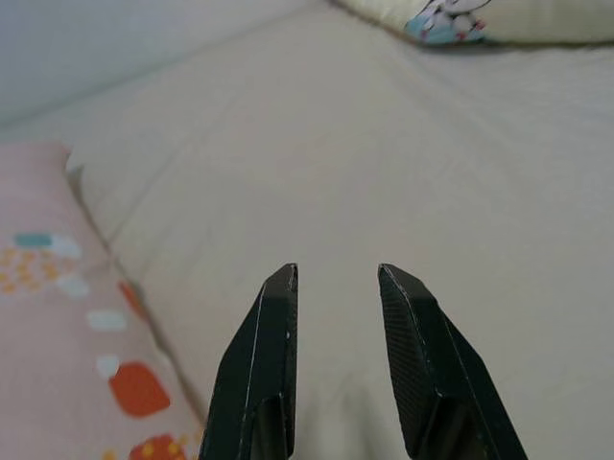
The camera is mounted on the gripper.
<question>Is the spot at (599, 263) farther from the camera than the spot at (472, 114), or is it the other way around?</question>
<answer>the spot at (472, 114)</answer>
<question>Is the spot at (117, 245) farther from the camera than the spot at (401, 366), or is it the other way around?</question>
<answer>the spot at (117, 245)</answer>
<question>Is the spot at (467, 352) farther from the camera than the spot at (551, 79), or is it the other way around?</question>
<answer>the spot at (551, 79)</answer>
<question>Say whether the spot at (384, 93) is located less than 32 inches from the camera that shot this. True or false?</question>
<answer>true</answer>
